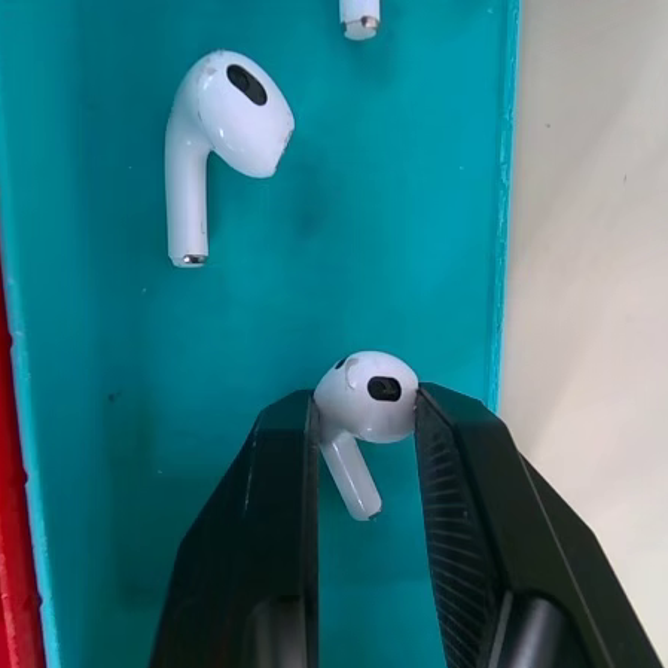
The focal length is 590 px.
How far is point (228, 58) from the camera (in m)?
0.088
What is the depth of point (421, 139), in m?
0.124
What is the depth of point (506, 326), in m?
0.137
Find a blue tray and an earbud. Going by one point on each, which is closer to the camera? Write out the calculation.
Blue tray: at (368, 246), depth ≈ 12.3 cm
Earbud: at (229, 107), depth ≈ 9.2 cm
Comparison: 9.2 < 12.3
Closer: earbud
